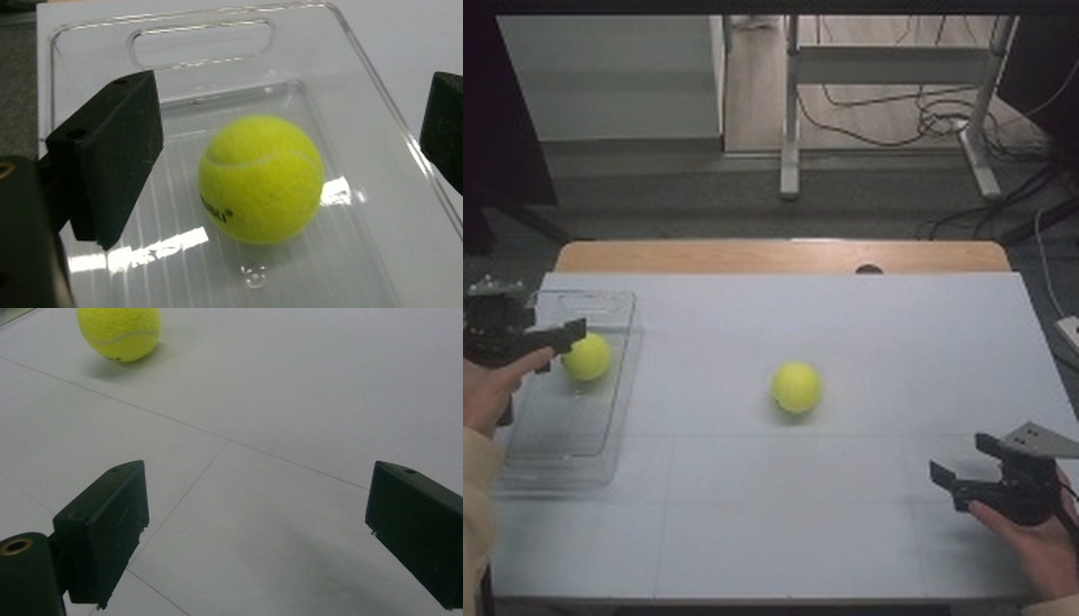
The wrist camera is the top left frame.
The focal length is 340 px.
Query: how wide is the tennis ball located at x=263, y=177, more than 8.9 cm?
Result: no
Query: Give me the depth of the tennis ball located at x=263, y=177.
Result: The tennis ball located at x=263, y=177 sits about 149 mm away.
